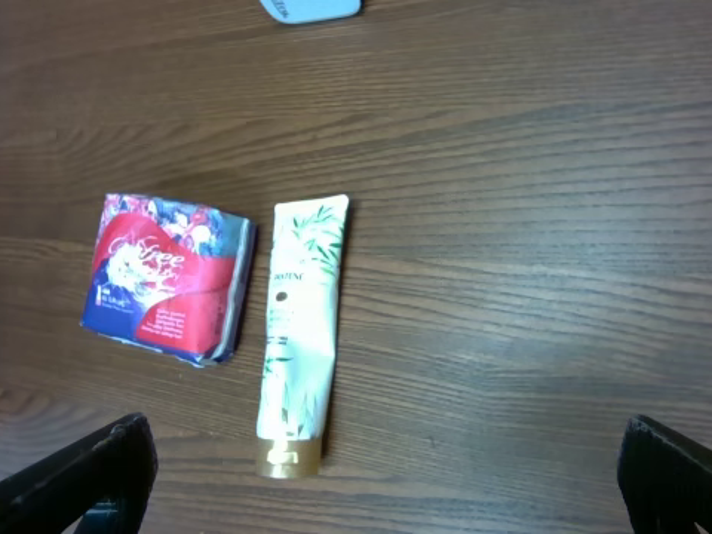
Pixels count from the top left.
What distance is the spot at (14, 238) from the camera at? 55.5 centimeters
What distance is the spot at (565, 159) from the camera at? 33.8 centimeters
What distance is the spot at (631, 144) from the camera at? 32.2 centimeters
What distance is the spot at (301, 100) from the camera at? 43.1 centimeters
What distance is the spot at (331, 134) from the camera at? 41.5 centimeters
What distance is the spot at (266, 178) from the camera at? 43.5 centimeters
